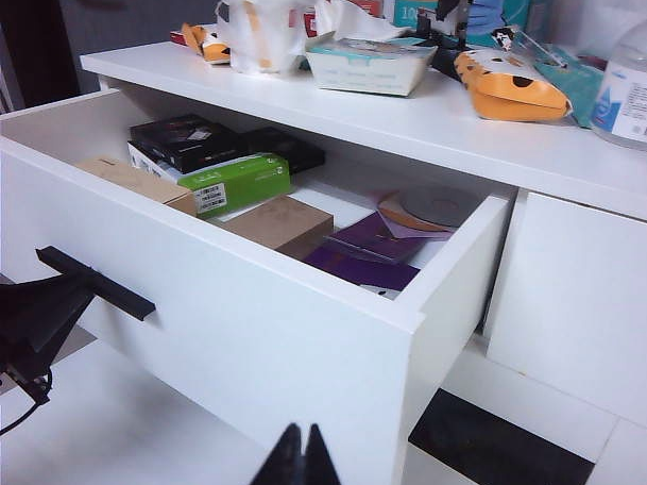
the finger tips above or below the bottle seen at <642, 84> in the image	Below
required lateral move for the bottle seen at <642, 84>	Right
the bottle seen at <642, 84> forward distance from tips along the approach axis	14 in
